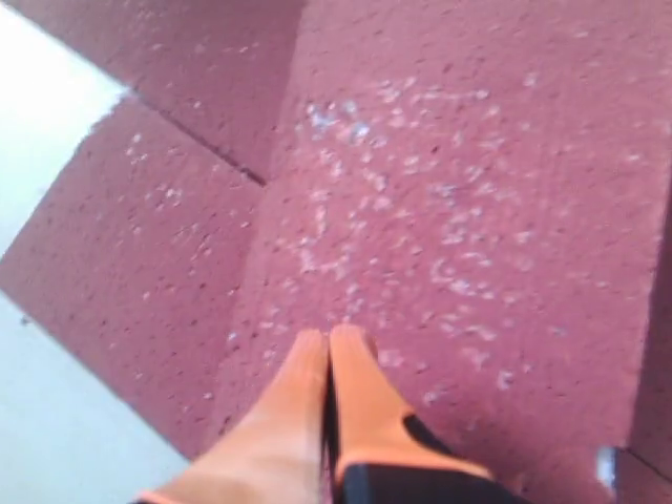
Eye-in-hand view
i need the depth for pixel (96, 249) 25.5 centimeters.
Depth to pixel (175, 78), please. 24.9 centimeters.
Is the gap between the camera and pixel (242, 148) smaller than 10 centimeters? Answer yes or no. No.
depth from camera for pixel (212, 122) 24.2 centimeters.
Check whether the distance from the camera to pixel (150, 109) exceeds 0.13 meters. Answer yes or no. Yes.
